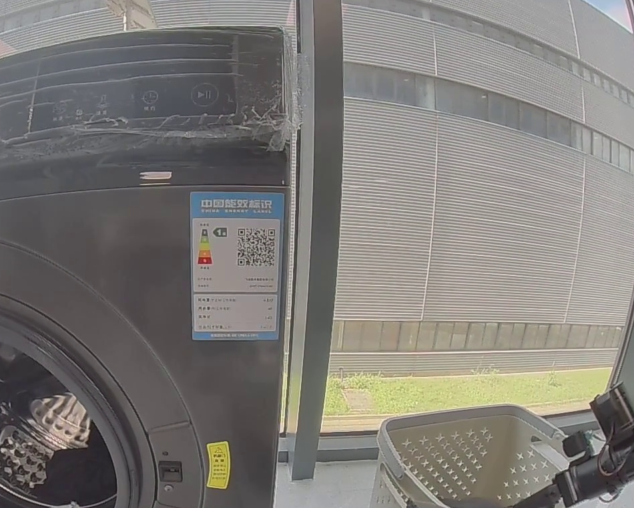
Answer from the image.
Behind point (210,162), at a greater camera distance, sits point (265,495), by 3.8 cm.
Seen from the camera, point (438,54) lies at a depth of 94.1 cm.
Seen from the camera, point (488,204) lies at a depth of 103.6 cm.
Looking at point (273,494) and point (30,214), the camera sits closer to point (30,214).
